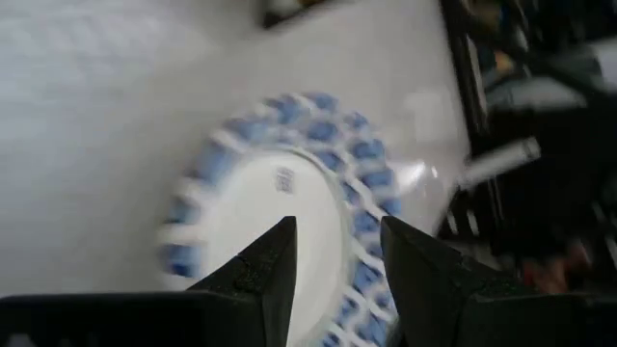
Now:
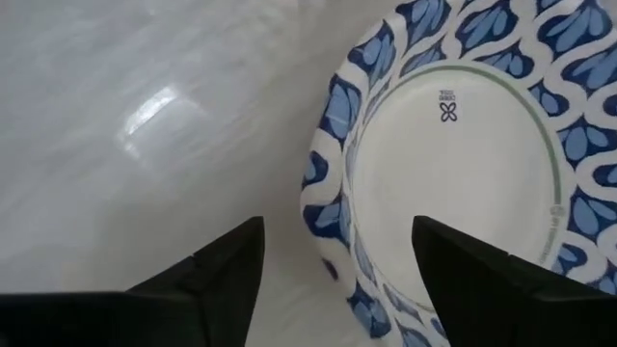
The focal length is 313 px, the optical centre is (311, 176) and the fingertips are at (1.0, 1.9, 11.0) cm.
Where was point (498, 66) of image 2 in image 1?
[325, 161]
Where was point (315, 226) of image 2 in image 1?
[169, 264]
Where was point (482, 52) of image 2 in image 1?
[316, 148]
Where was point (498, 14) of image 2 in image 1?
[331, 127]
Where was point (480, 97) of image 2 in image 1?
[309, 180]
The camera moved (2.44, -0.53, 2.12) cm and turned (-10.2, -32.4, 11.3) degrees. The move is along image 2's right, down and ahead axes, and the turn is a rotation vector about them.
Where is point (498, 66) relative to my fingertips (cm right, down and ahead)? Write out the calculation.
Match in image 1: (325, 161)
Lens distortion: small, but the parallax is too slight for a reliable depth
Estimated depth ≈ 14.9 cm
Right of the camera = (x - centre x) · depth / focal length = (498 - 311) · 14.9 / 313 = 8.9 cm
Down from the camera = (y - centre y) · depth / focal length = (66 - 176) · 14.9 / 313 = -5.2 cm
From the fingertips = (right, down, depth) - fingertips = (8.9, -5.2, 14.9) - (1.0, 1.9, 11.0) = (7.9, -7.1, 3.9) cm
Between the fingers? no
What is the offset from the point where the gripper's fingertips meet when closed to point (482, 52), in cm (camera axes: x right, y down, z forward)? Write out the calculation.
Match in image 1: (316, 148)
Lens distortion: small
Without the rotation = (316, 148) rotated by (10.2, 32.4, -11.3) degrees = (506, 57)
Parallax in x = 506 - 482 = 24 px
Pixels from centre = 506 - 311 = 195 px
Depth = (focal length · move right - pixels from centre · move ahead) / parallax = (313 · 2.44 - 195 · 2.12) / 24 = (763.72 - 413.4) / 24 = 350.32 / 24 = 14.6 cm
Right of the camera ≈ 8.1 cm
Down from the camera ≈ -5.9 cm
From the fingertips = (right, down, depth) - fingertips = (8.1, -5.9, 14.6) - (1.0, 1.9, 11.0) = (7.1, -7.8, 3.6) cm
Between the fingers? no
